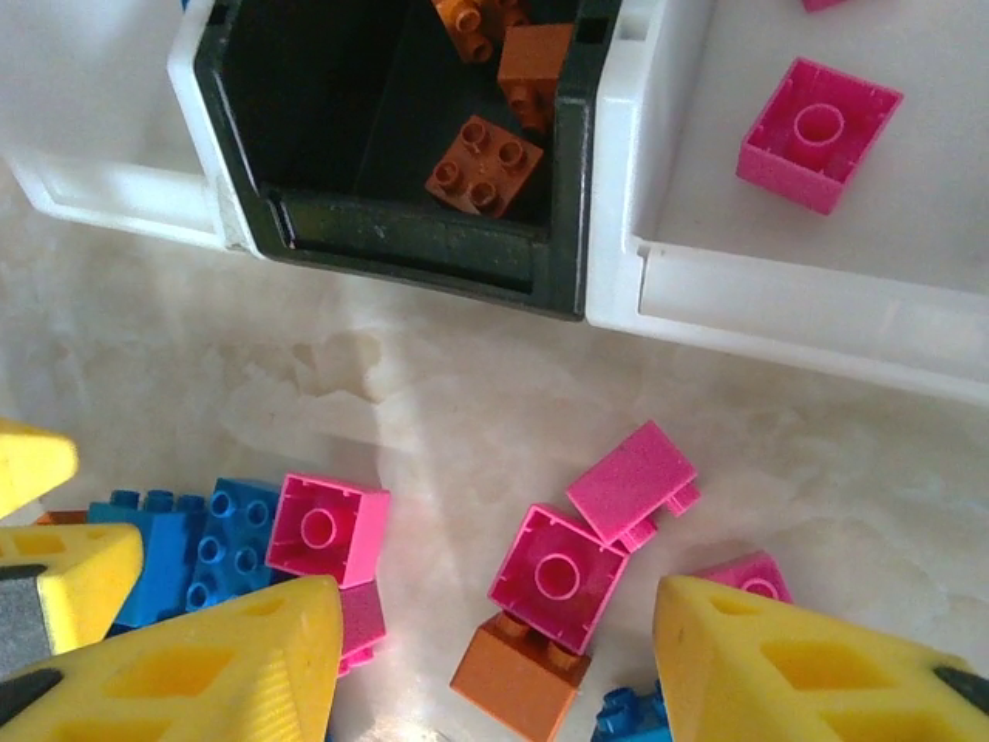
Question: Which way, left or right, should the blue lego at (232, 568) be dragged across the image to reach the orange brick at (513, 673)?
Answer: right

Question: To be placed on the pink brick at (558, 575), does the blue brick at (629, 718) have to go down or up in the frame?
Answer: up

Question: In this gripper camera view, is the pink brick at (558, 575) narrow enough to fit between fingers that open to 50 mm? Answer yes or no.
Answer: yes

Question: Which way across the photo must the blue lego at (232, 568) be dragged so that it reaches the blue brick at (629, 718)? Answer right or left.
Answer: right

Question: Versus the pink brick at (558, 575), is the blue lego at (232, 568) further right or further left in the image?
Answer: left

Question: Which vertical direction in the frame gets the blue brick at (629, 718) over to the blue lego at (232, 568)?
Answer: up

